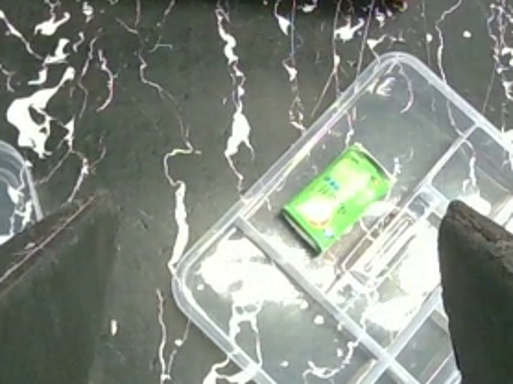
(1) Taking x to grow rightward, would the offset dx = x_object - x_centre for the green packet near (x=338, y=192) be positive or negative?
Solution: positive
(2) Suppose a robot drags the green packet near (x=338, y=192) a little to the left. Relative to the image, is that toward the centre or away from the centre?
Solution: toward the centre
